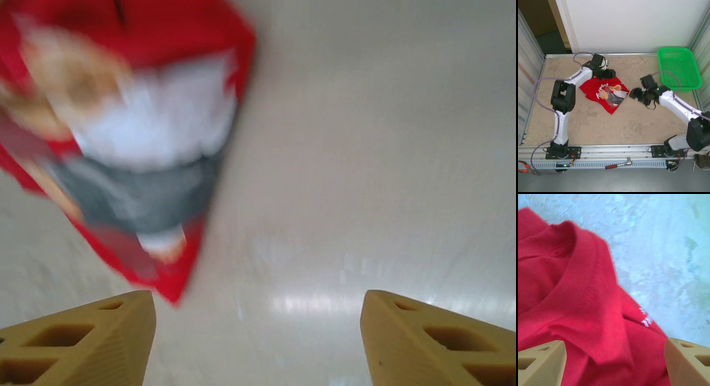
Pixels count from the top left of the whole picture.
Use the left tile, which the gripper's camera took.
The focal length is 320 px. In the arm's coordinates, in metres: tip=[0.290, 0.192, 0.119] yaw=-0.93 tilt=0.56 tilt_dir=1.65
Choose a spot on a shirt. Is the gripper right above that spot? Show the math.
Shirt: at (137, 121)
Spot straight below the gripper: (346, 219)
Gap right in the picture ≈ -0.111 m
Gap up in the picture ≈ 0.058 m
Picture right, in the arm's axes = (cos(yaw), sin(yaw)) = (cos(-0.93), sin(-0.93)) = (0.598, -0.802)
Picture up, in the arm's axes = (-sin(yaw), cos(yaw)) = (0.802, 0.598)
Move = gap right × picture right + gap up × picture up = -0.111 × (0.598, -0.802) + 0.058 × (0.802, 0.598) = (-0.020, 0.124) m
New position = tip + move = (0.290, 0.192) + (-0.020, 0.124) = (0.270, 0.316) m
Distance to move = √((-0.020)² + 0.124²) = 0.126 m
Lined up (within 0.02 m)? 0.126 ≥ 0.02, so no
